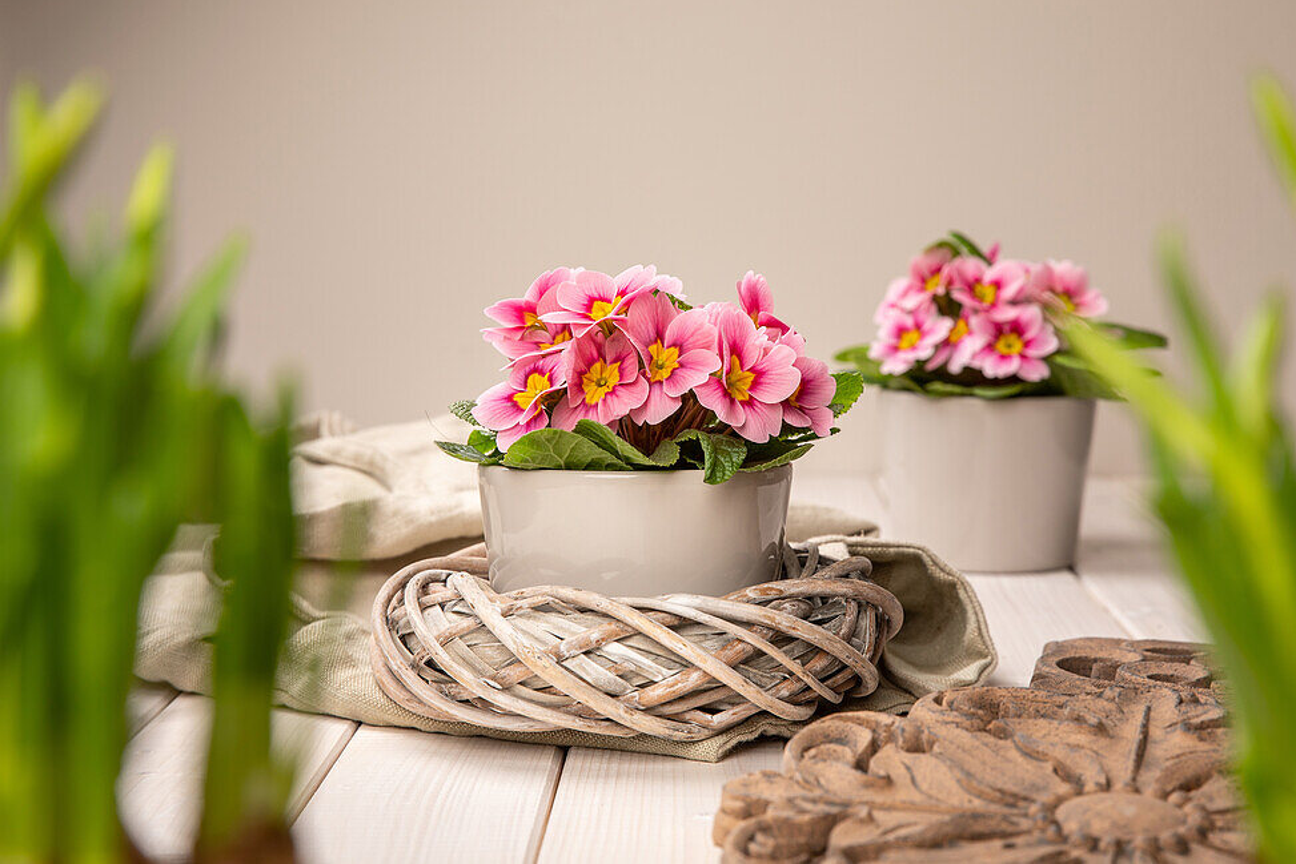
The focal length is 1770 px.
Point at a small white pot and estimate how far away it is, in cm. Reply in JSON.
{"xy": [633, 529], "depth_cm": 67.5}
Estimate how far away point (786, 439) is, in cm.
70.6
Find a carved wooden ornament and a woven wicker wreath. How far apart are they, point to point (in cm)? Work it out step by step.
Carved wooden ornament: pixel (1008, 771), depth ≈ 57.1 cm
Woven wicker wreath: pixel (628, 647), depth ≈ 64.0 cm
Offset in the image plane ≈ 13.0 cm
Depth offset = 64.0 - 57.1 = 6.9 cm
Straight-line distance = √(offset in the image plane² + depth offset²) = √(13.0² + 6.9²) = 14.7 cm
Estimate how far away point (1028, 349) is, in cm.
100.1
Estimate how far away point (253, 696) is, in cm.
44.5
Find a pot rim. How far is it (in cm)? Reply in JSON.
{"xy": [645, 474], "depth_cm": 66.8}
